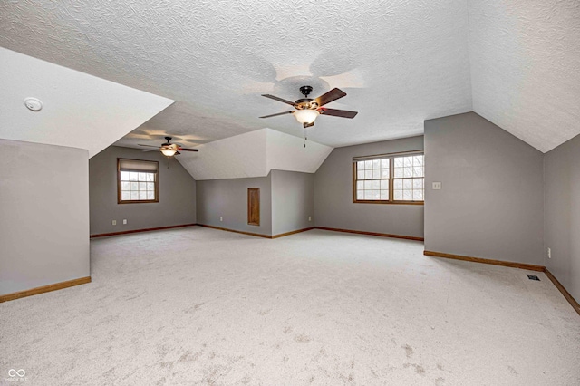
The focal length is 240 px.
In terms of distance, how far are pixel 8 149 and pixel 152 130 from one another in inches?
86.8

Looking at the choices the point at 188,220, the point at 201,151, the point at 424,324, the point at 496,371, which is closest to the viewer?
the point at 496,371

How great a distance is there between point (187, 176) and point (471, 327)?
8.04 metres

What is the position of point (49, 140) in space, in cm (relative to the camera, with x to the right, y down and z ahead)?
(-295, -64, 291)

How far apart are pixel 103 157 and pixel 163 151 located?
2246 mm

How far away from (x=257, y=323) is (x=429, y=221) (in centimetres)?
350

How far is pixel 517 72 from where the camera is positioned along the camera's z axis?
6.66 feet

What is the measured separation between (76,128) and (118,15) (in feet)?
6.43

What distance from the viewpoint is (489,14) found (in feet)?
5.17

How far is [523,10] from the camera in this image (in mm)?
1389

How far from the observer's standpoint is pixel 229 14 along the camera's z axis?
5.44 feet

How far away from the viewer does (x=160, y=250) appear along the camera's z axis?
15.7ft

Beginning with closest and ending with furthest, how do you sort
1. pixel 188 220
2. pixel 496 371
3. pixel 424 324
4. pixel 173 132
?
pixel 496 371 → pixel 424 324 → pixel 173 132 → pixel 188 220

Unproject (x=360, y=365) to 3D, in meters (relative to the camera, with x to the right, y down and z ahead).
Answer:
(0.49, 1.19, 1.64)

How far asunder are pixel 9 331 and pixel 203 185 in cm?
618

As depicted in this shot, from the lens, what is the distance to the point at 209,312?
236cm

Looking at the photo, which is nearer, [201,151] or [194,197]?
[201,151]

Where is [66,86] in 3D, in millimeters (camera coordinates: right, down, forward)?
(-2370, -1130, 2521)

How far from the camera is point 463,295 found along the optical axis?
2.66 m

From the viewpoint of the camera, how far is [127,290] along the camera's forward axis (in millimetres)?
2879

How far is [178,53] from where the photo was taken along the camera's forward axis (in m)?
2.14

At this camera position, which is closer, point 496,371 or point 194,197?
point 496,371

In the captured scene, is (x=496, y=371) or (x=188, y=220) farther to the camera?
(x=188, y=220)
